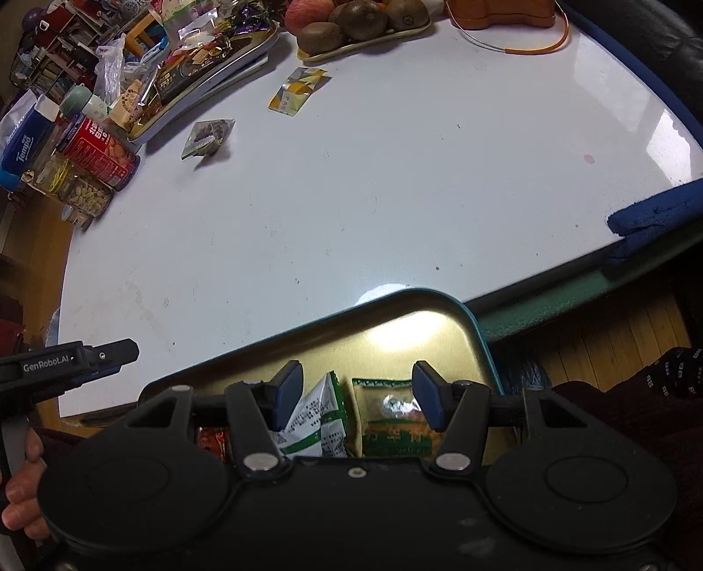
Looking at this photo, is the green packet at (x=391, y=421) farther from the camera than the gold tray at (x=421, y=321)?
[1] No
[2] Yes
1
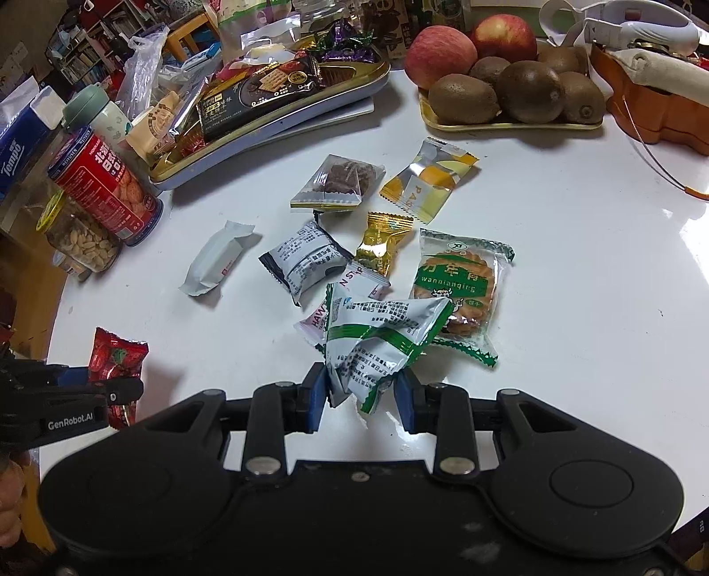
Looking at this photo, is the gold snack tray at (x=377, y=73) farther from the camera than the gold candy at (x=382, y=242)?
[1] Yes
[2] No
1
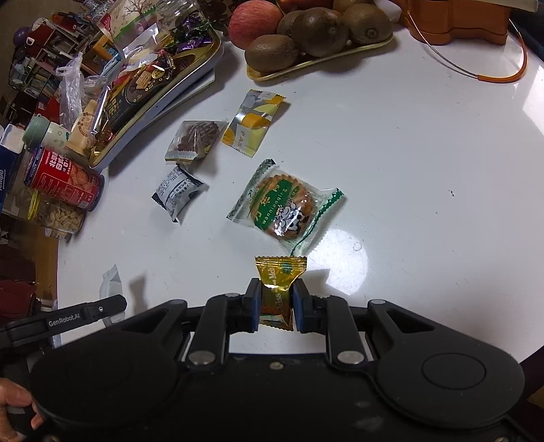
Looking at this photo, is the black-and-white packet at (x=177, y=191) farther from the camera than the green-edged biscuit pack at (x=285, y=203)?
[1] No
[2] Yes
2
